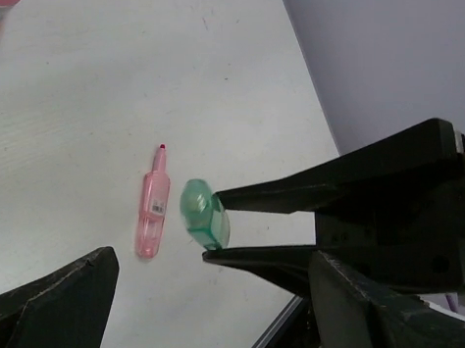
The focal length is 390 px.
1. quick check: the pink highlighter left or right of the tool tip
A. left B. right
A
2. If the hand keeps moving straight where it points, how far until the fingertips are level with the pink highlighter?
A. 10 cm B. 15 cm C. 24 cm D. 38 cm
B
